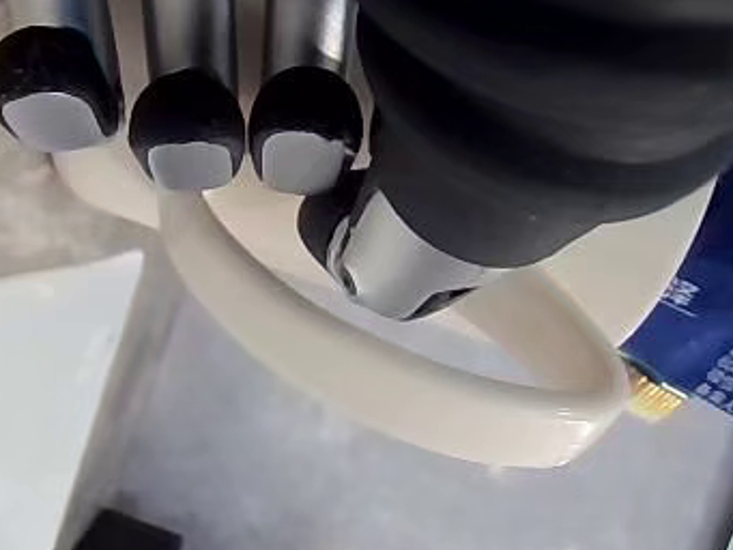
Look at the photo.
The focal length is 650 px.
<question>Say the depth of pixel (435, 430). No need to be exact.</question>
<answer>Pixel (435, 430) is at a depth of 0.10 m.</answer>
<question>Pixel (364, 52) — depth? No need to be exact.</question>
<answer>Relative to the camera, pixel (364, 52) sits at a depth of 0.07 m.</answer>
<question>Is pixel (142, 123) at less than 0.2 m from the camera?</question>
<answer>Yes.</answer>
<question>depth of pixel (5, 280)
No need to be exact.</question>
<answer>In this image, the depth of pixel (5, 280) is roughly 0.19 m.</answer>
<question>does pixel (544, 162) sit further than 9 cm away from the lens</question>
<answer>No.</answer>
